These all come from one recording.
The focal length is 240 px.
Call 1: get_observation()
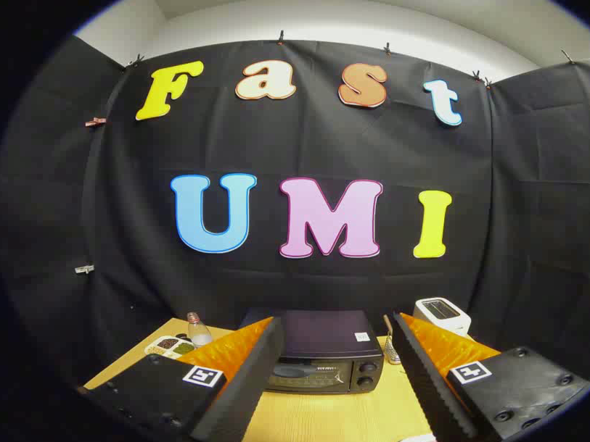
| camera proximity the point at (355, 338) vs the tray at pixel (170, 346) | the point at (355, 338) |
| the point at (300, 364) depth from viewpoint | 15.9 inches |
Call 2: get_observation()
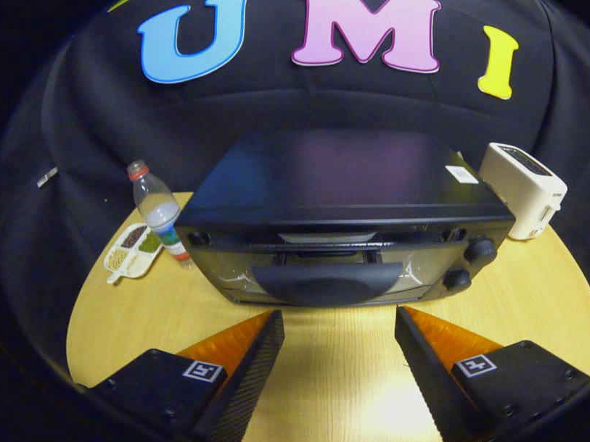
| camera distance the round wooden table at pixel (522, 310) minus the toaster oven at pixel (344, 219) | 1.7 inches |
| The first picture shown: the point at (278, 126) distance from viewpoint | 32.0 inches |
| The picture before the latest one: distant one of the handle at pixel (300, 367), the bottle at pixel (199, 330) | the bottle |
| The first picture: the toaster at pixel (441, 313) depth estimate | 22.1 inches |
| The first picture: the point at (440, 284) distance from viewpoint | 33.5 inches |
